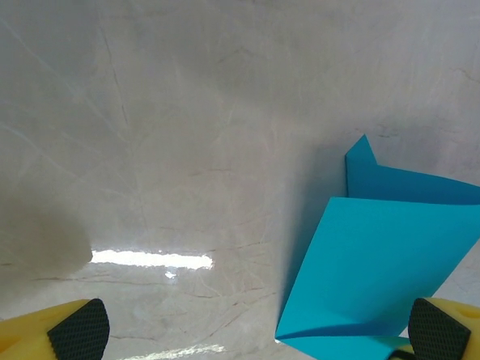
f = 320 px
In the photo, does the teal paper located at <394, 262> appear to the left of the hand? Answer yes or no. No.
Tool tip moves 4.4 cm along its heading. Still short of the teal paper afterwards? Answer yes or no. Yes.
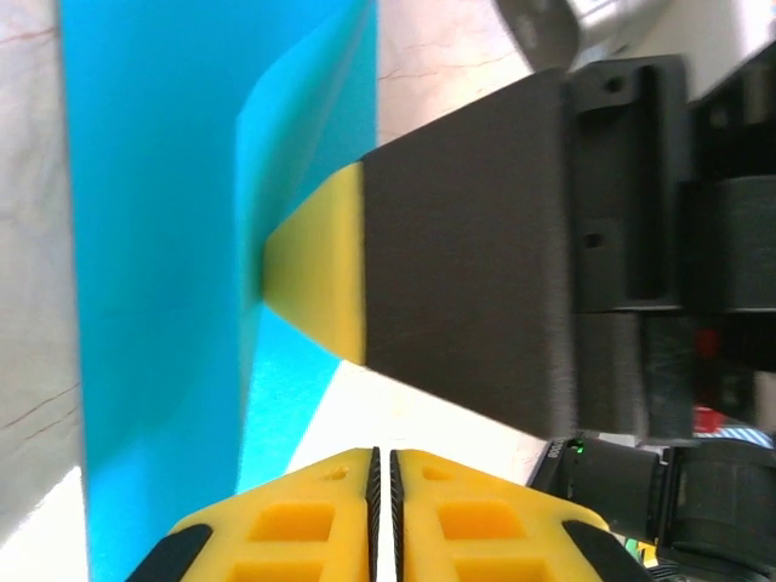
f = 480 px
In the photo, does the teal paper located at <163, 75> appear to the left of the hand? Answer yes or no. Yes.
Tool tip moves 2 cm along its heading. Still short of the teal paper located at <163, 75> afterwards? Answer yes or no. Yes.
